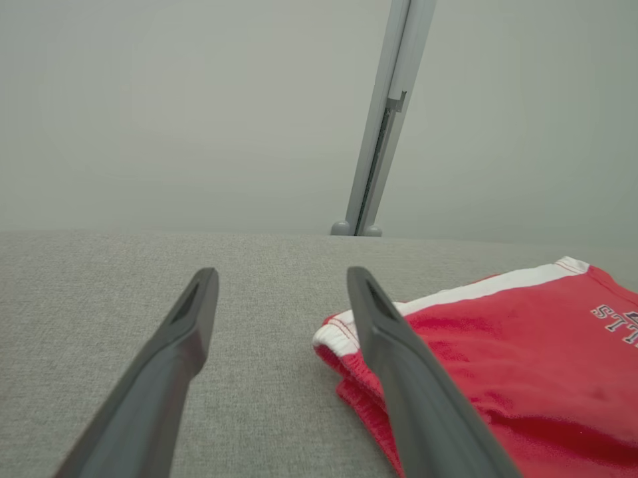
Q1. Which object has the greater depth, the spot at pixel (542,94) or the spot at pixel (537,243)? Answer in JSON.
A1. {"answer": "spot at pixel (537,243)"}

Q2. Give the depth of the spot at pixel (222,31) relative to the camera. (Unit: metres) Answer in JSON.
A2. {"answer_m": 0.513}

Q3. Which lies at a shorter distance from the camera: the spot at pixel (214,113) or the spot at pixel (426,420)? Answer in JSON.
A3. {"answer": "spot at pixel (426,420)"}

